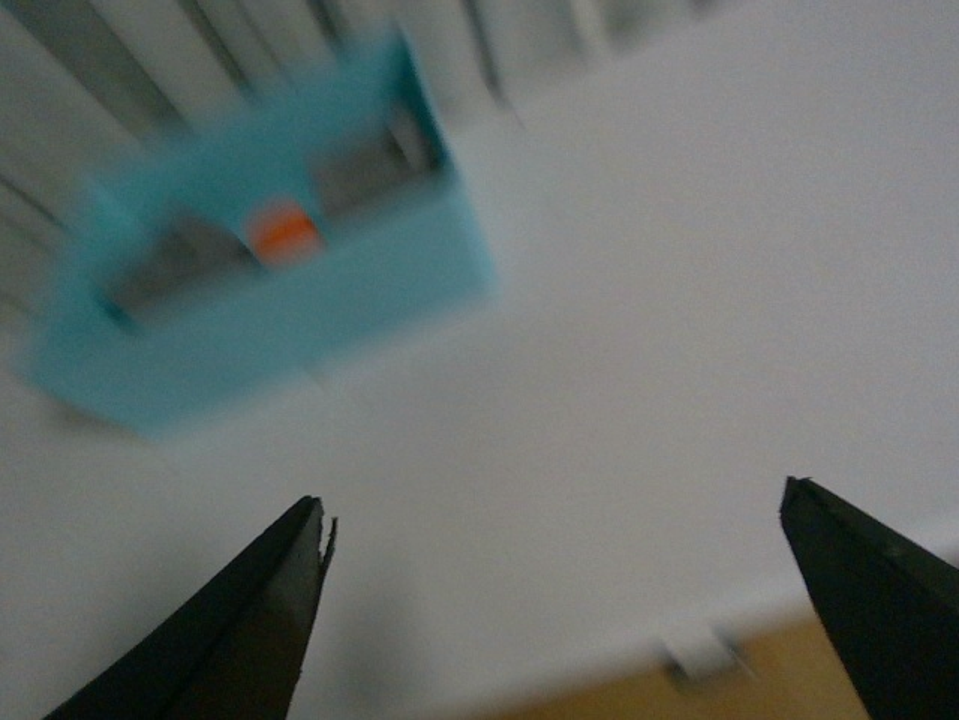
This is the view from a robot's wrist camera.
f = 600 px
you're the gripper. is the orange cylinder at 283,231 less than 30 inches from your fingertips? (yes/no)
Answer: Yes.
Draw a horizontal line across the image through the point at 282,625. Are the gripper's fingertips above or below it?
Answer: Above.
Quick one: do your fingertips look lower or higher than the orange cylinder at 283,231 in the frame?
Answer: Lower.
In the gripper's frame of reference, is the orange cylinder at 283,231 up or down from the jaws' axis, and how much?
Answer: 2.1 inches down.
